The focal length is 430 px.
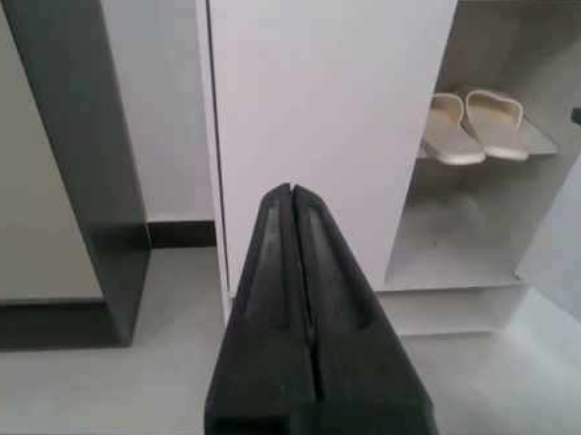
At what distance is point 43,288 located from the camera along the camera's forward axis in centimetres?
59.5

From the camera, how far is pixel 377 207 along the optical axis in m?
0.58

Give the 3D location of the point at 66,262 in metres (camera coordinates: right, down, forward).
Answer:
(-0.316, 0.063, 0.567)

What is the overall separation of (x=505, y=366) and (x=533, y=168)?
0.34 meters

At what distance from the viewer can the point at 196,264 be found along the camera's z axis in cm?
85.4

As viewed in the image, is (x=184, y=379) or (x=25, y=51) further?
(x=184, y=379)

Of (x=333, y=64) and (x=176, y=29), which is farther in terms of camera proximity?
(x=176, y=29)

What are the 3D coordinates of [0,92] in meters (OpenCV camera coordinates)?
(-0.302, -0.131, 0.414)

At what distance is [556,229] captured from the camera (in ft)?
2.09

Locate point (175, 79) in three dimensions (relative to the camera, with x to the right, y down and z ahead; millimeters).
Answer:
(-197, -233, 699)

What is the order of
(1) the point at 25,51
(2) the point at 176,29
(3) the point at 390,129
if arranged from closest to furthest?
(1) the point at 25,51, (3) the point at 390,129, (2) the point at 176,29

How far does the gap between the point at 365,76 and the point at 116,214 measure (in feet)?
1.43

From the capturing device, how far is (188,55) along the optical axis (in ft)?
2.23

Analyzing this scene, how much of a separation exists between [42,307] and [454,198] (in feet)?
2.53

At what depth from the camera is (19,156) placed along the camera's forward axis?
461 mm

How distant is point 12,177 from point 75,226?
0.09 m

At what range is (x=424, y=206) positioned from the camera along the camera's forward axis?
824 mm

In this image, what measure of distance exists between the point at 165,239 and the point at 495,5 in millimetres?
721

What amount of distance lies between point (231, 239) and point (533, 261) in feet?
1.53

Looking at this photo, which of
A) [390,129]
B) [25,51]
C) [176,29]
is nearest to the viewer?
[25,51]

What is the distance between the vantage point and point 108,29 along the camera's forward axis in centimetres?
63.9

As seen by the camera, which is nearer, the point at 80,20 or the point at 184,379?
the point at 80,20

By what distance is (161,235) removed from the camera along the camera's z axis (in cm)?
87.7
